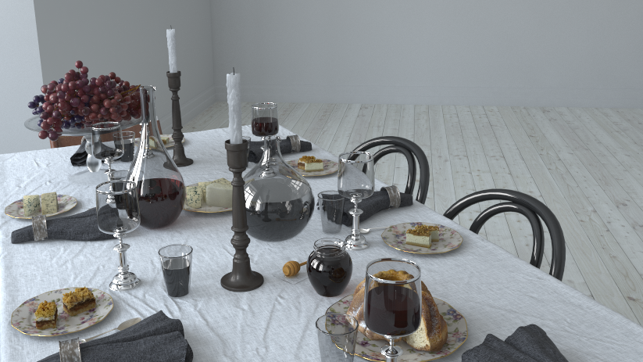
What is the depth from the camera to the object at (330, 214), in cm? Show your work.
Edge pixels: (331, 190), (331, 233)
True size parallel to the image plane ≈ 10.3 cm
Size in the image = 233 - 190 = 43 px
Focal length ≈ 690 px
Depth = focal length * true size / size in the image = 690 * 10.3 / 43 = 165.3 cm
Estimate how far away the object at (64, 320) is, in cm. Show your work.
Edge pixels: (11, 324), (113, 300)
True size parallel to the image plane ≈ 19.6 cm
Size in the image = sqrt((113 - 11)^2 + (324 - 300)^2) = 105 px
Depth = focal length * true size / size in the image = 690 * 19.6 / 105 = 128.8 cm
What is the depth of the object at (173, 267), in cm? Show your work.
Edge pixels: (174, 244), (174, 297)
True size parallel to the image plane ≈ 10.4 cm
Size in the image = 297 - 244 = 53 px
Depth = focal length * true size / size in the image = 690 * 10.4 / 53 = 135.4 cm
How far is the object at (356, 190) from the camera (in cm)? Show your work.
Edge pixels: (355, 151), (355, 249)
True size parallel to the image plane ≈ 22.1 cm
Size in the image = 249 - 151 = 98 px
Depth = focal length * true size / size in the image = 690 * 22.1 / 98 = 155.6 cm
